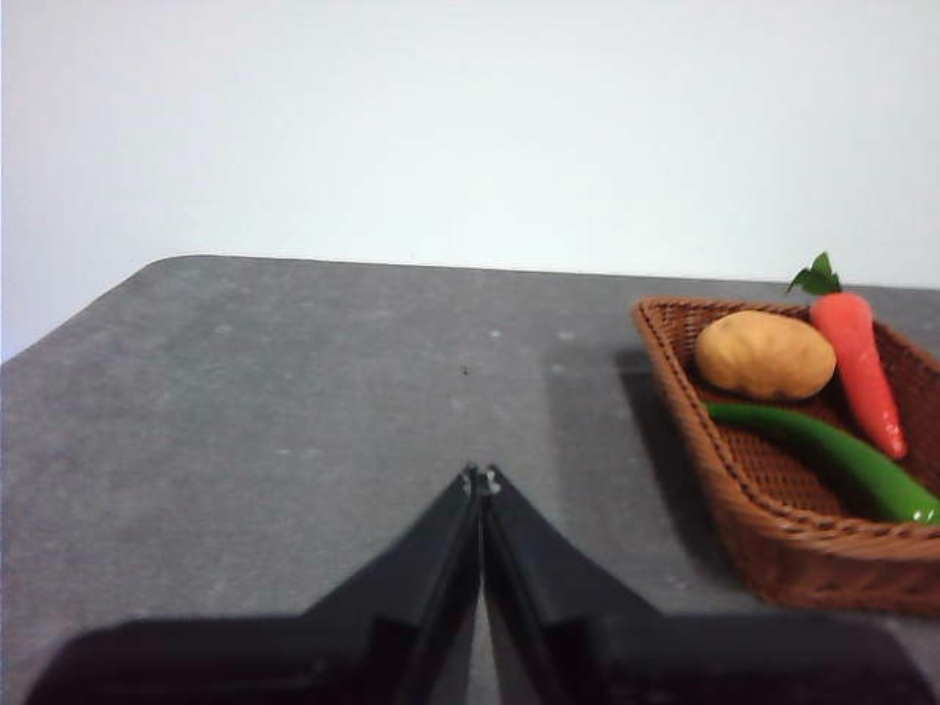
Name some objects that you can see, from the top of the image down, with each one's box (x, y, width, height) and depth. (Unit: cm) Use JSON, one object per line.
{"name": "red carrot", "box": [787, 253, 121, 205], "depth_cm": 48.5}
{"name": "brown wicker basket", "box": [633, 297, 307, 318], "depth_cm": 27.2}
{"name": "yellow potato", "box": [695, 311, 141, 89], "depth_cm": 46.3}

